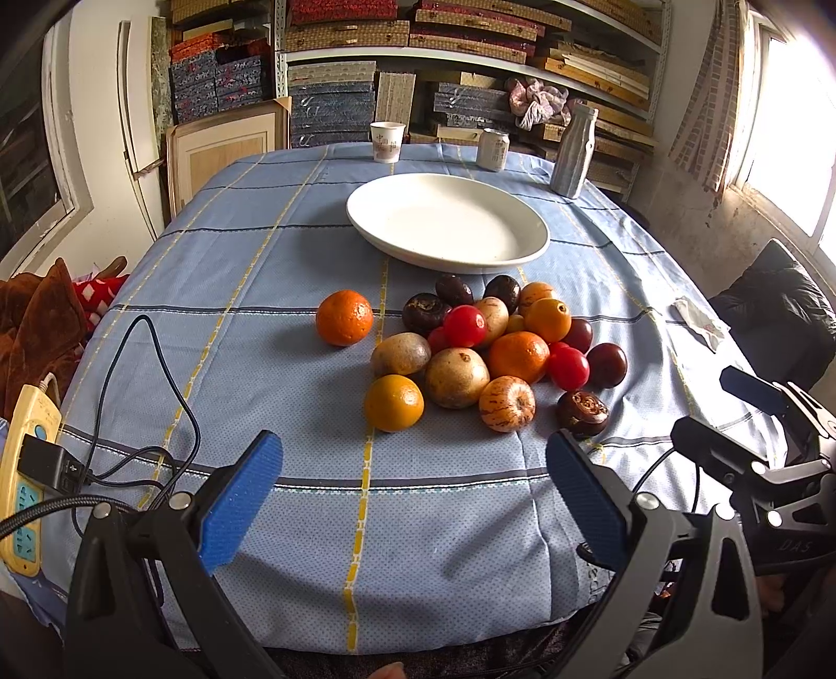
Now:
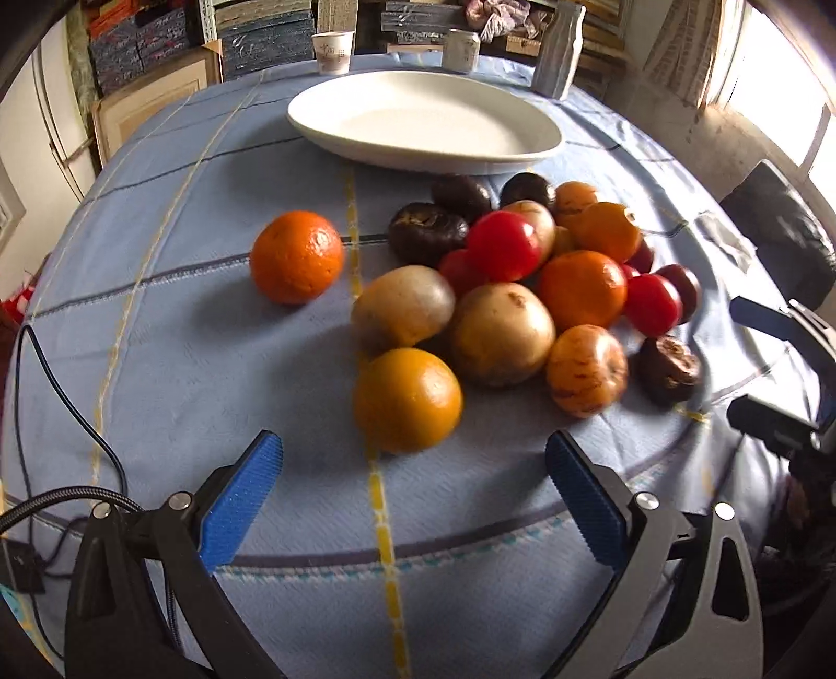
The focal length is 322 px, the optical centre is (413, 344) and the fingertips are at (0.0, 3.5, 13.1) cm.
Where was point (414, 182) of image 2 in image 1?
[427, 276]
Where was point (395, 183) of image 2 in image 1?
[415, 275]
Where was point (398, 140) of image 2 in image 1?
[418, 246]
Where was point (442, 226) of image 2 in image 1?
[436, 311]
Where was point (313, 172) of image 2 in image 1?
[361, 258]
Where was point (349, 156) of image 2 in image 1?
[385, 252]
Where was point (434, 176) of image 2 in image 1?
[441, 274]
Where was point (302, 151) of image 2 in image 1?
[355, 238]
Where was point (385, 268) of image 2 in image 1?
[395, 332]
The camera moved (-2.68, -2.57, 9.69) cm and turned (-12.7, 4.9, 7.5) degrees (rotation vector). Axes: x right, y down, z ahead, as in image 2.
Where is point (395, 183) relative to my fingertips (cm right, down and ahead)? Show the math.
Match in image 1: (415, 275)
Lens distortion: small
Without the rotation = (415, 275) rotated by (12.7, -4.9, -7.5) degrees = (372, 197)
Parallax in x = 372 - 395 = -23 px
Pixels from centre = 372 - 413 = -41 px
Depth = (focal length * move right - pixels from centre * move ahead) / parallax = (322 * (-2.68) - (-41) * 9.69) / (-23) = (-862.96 - (-397.29)) / (-23) = -465.67 / (-23) = 20.2 cm
Right of the camera ≈ -1.2 cm
Down from the camera ≈ -11.0 cm
Offset = (right, down, depth) - fingertips = (-1.2, -11.0, 20.2) - (0.0, 3.5, 13.1) = (-1.2, -14.5, 7.1) cm
Between the fingers? no
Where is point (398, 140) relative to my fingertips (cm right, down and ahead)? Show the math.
Match in image 1: (418, 246)
Lens distortion: too large to triangulate
Estimated depth ≈ 23.6 cm
Right of the camera ≈ -1.3 cm
Down from the camera ≈ -17.5 cm
Offset = (right, down, depth) - fingertips = (-1.3, -17.5, 23.6) - (0.0, 3.5, 13.1) = (-1.3, -21.0, 10.5) cm
Between the fingers? no
